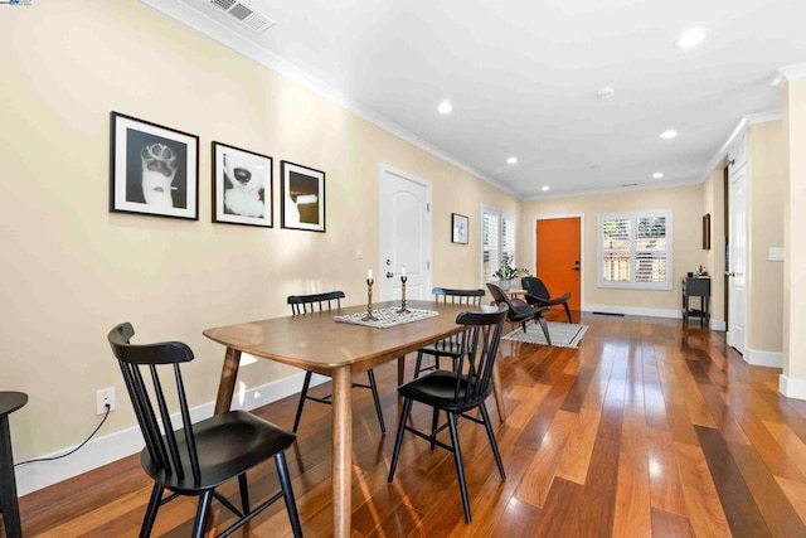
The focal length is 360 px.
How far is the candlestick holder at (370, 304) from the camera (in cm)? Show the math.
Edges: (369, 277), (369, 321)
Physical size ≈ 24.4 cm
Size in pixels = 321 - 277 = 44 px
Distance from the camera = focal length × physical size / size in pixels = 360 × 24.4 / 44 = 199.6 cm
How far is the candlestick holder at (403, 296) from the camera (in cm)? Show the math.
Edges: (406, 275), (403, 313)
Physical size ≈ 24.6 cm
Size in pixels = √((406 - 403)² + (313 - 275)²) = 38 px
Distance from the camera = focal length × physical size / size in pixels = 360 × 24.6 / 38 = 233.1 cm
